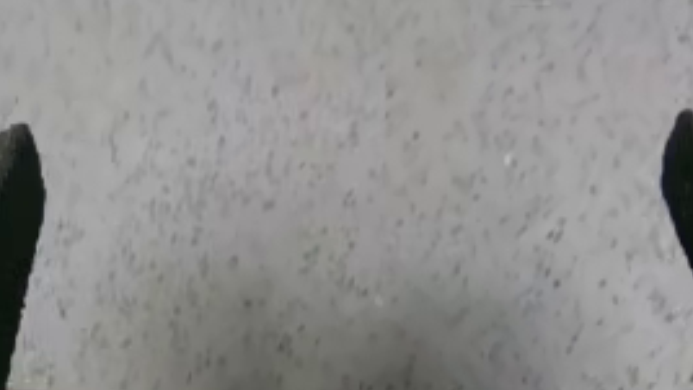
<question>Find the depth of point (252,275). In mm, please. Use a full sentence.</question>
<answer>In this image, the depth of point (252,275) is roughly 323 millimeters.</answer>
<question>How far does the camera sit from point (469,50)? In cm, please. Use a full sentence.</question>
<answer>The distance between the lens and point (469,50) is 36.4 centimeters.</answer>
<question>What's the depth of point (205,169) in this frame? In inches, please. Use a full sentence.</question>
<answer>From the viewpoint of this photo, point (205,169) is 13.7 inches away.</answer>
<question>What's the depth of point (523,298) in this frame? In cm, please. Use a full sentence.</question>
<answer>Relative to the camera, point (523,298) sits at a depth of 31.0 centimeters.</answer>
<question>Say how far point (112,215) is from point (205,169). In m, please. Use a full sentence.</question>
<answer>The real-world distance between point (112,215) and point (205,169) is approximately 0.043 meters.</answer>
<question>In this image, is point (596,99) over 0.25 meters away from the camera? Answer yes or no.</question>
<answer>yes</answer>
